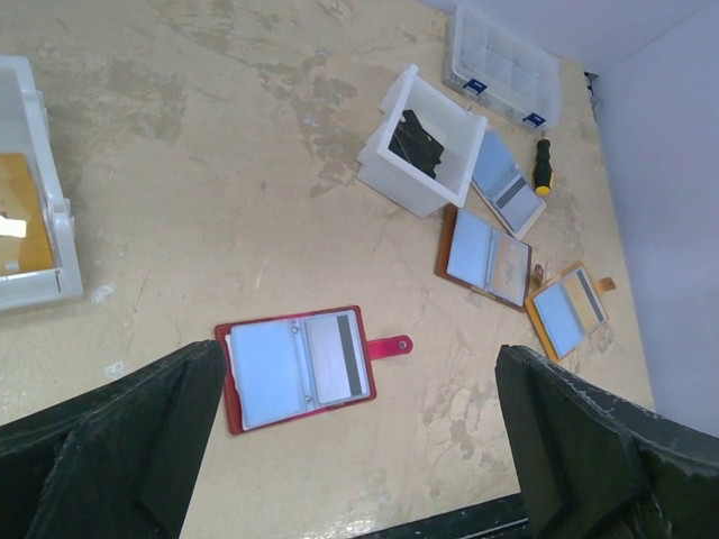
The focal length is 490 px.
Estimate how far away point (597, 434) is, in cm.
8.1
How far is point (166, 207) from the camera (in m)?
0.471
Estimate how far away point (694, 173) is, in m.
0.791
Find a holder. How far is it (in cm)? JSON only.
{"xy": [296, 364], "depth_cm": 49.0}
